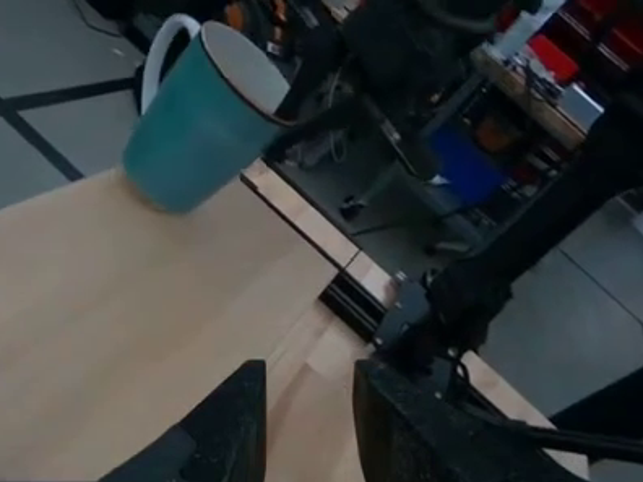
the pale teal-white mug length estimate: 5.5 inches.
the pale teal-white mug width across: 3.8 inches.
